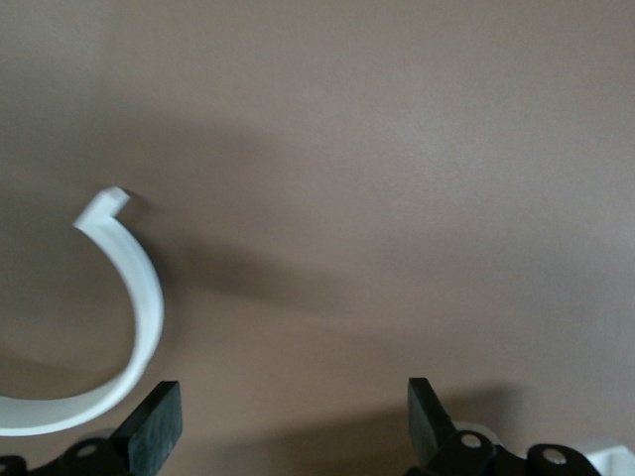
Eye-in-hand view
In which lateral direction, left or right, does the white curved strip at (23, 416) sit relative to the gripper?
Confirmed: left.

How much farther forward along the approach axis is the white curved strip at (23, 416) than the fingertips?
The white curved strip at (23, 416) is 3.0in ahead.

